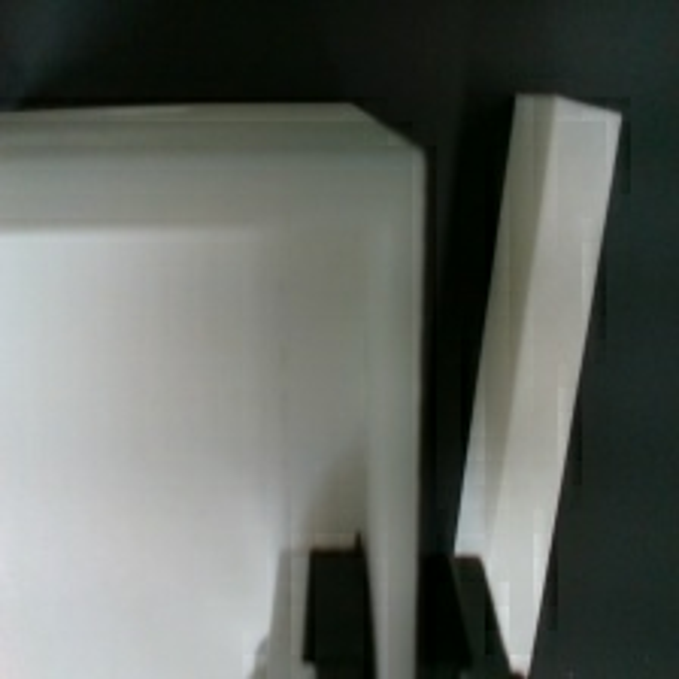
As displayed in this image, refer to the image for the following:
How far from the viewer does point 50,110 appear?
0.159m

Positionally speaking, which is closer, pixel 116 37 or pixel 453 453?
pixel 116 37

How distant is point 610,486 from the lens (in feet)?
0.631

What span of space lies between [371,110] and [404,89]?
12 millimetres

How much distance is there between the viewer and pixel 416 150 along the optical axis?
0.167m

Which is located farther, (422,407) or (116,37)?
(422,407)

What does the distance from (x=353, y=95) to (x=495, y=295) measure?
6.4 centimetres

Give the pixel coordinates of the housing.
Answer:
[198, 365]

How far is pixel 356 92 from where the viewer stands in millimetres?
163

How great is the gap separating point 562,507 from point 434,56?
0.112 metres

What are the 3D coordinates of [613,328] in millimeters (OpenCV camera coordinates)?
(102, -1, 182)

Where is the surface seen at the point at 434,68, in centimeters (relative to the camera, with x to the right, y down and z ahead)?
(3.1, -5.1, 16.4)

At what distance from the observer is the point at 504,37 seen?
0.537ft

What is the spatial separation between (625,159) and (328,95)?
0.107 metres

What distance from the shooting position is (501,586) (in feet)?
0.535

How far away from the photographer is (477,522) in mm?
175

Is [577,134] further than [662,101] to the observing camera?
No

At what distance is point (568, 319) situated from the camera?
150 millimetres
